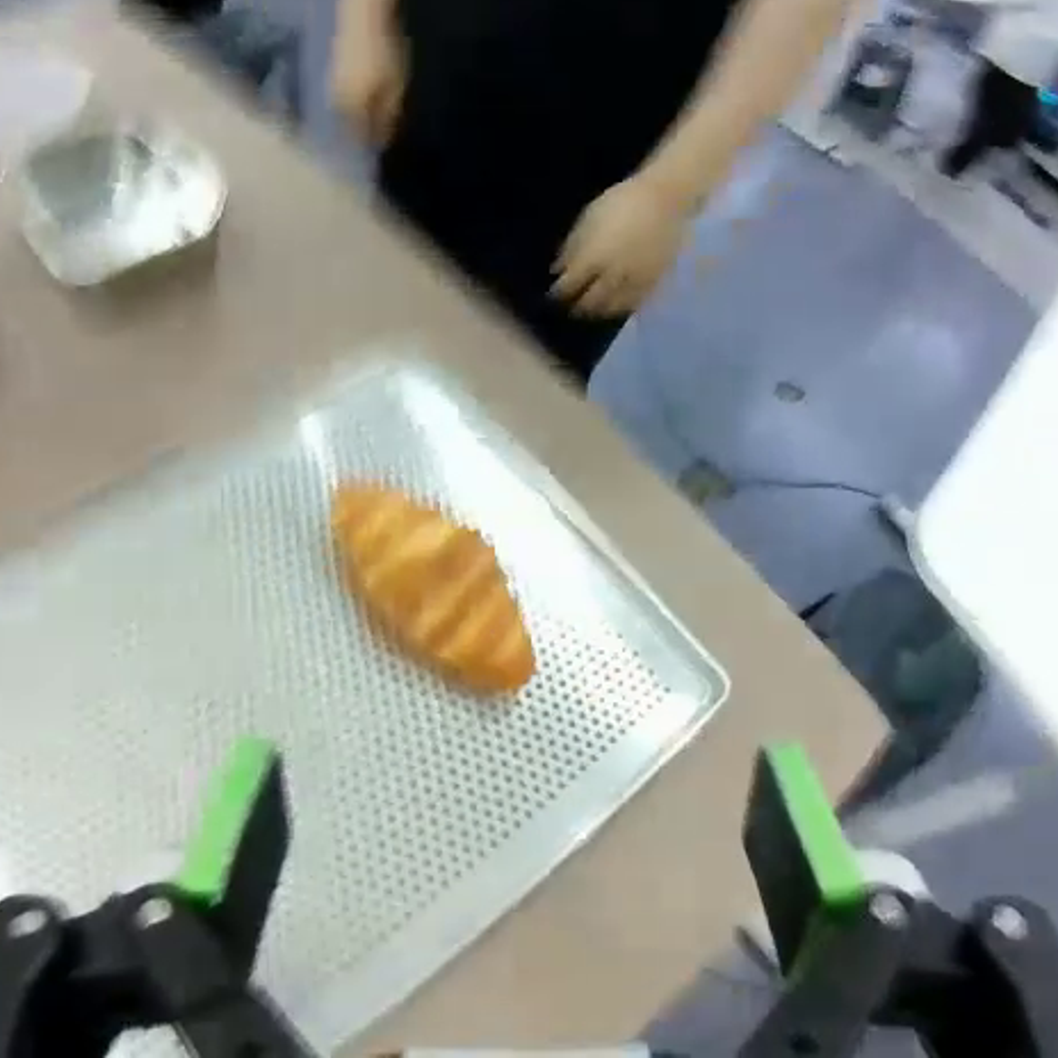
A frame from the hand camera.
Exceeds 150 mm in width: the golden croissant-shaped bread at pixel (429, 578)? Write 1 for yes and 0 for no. 0
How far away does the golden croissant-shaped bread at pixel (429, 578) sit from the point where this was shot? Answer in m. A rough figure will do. 0.41 m
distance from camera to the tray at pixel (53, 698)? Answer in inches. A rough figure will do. 15 in
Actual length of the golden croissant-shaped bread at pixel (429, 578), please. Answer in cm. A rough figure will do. 14 cm
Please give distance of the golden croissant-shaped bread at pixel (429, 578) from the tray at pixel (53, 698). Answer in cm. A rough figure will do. 21 cm
